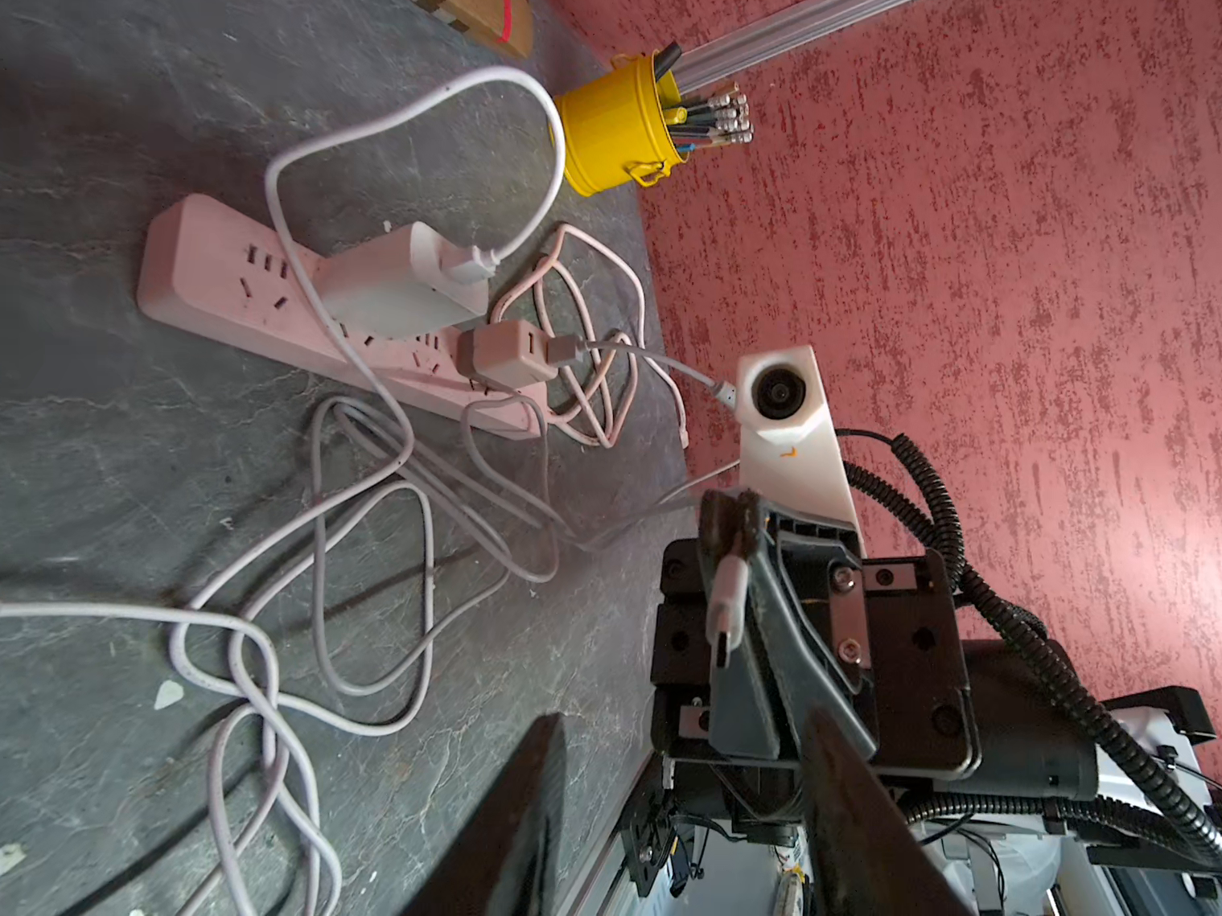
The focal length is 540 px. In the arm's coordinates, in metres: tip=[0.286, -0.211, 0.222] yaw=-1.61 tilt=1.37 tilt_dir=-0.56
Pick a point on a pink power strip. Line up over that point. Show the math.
Pink power strip: at (219, 287)
Where the gripper would land: (29, 756)
Gap right in the image ≈ -0.027 m, after correcting for the viewing angle (in raw pixels, the point is right of the landing spot)
Gap up in the image ≈ 0.144 m
Image right, in the arm's axes = (cos(yaw), sin(yaw)) = (cos(-1.61), sin(-1.61)) = (-0.039, -0.999)
Image up, in the arm's axes = (-sin(yaw), cos(yaw)) = (0.999, -0.039)
Move = gap right * image right + gap up * image up = -0.027 * (-0.039, -0.999) + 0.144 * (0.999, -0.039) = (0.145, 0.021) m
New position = tip + move = (0.286, -0.211) + (0.145, 0.021) = (0.431, -0.190) m
Length of the move = sqrt(0.145^2 + 0.021^2) = 0.147 m
Lined up before moving (within 0.02 m)? 0.147 >= 0.02, so no
